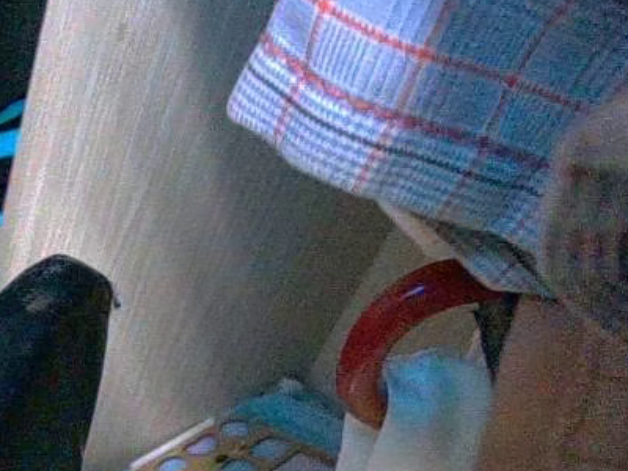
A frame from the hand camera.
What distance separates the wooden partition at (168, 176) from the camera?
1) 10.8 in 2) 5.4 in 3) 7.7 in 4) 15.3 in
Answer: 4
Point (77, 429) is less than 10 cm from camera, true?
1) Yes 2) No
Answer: 1
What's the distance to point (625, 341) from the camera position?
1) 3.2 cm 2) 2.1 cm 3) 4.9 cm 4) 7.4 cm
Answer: 4
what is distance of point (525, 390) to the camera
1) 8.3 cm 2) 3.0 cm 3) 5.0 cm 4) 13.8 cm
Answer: 1
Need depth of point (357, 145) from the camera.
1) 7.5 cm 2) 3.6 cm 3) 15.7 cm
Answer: 1
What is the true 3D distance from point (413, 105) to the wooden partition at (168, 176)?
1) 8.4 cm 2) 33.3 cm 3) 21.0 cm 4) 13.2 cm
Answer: 2
